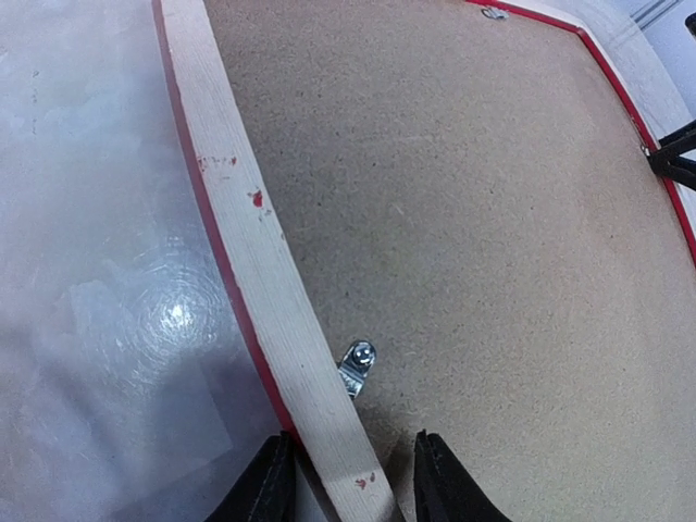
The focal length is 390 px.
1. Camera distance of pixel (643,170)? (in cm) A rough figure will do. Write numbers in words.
twenty-two centimetres
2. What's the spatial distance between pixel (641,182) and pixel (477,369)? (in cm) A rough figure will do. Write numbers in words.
twenty-one centimetres
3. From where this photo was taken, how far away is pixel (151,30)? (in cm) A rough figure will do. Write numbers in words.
twelve centimetres
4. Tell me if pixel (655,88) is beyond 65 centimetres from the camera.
nope
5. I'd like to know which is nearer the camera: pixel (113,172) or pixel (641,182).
pixel (113,172)
